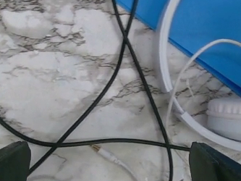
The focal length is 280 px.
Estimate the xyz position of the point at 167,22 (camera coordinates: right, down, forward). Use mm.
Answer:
(40, -58, 246)

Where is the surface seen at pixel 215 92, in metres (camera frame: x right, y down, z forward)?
(0.099, 0.002, 0.297)

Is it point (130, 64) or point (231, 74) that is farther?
point (231, 74)

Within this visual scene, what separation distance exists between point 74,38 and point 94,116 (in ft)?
0.228

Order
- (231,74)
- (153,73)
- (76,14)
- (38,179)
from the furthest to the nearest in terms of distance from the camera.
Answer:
1. (231,74)
2. (153,73)
3. (76,14)
4. (38,179)

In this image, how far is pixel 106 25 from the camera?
262mm

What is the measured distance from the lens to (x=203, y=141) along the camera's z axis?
28.8 cm

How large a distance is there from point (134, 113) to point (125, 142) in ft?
0.091

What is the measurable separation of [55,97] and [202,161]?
0.488 feet

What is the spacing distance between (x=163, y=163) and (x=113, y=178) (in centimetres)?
5.2

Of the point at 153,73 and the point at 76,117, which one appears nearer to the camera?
the point at 76,117

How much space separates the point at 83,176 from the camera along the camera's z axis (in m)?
0.243

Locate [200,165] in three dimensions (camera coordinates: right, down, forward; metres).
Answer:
(0.038, 0.036, 0.132)

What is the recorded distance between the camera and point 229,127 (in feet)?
0.778

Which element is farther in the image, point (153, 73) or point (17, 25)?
point (153, 73)

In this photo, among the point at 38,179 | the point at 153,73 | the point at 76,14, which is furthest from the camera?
the point at 153,73

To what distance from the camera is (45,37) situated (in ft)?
0.796

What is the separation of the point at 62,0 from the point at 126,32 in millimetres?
62

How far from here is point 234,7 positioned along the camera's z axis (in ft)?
0.982

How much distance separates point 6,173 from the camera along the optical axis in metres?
0.118

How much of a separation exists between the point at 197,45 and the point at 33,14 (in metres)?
0.156

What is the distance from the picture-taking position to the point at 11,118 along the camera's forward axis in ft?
0.748

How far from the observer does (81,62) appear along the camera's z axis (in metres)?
0.251
